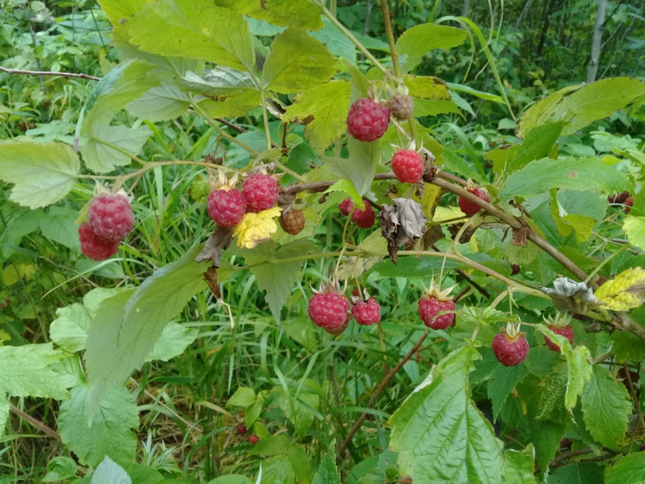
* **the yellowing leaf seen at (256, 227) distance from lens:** 10.3 inches
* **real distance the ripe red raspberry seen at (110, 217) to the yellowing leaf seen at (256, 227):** 2.0 inches
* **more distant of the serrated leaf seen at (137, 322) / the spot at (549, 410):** The spot at (549, 410)
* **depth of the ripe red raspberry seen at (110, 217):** 9.9 inches
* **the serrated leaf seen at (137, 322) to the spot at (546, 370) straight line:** 7.8 inches
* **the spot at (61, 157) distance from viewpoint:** 10.2 inches
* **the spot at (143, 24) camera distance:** 10.4 inches
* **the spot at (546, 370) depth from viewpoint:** 13.9 inches
